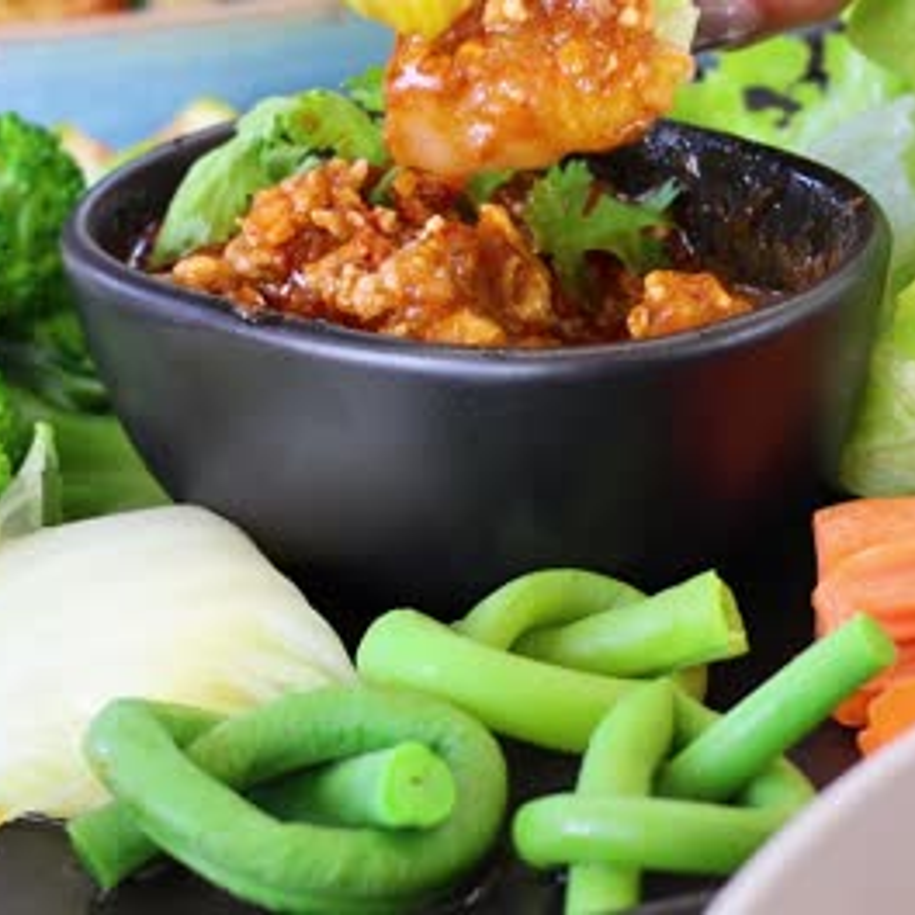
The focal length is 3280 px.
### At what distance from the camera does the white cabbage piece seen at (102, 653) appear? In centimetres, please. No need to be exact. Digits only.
38

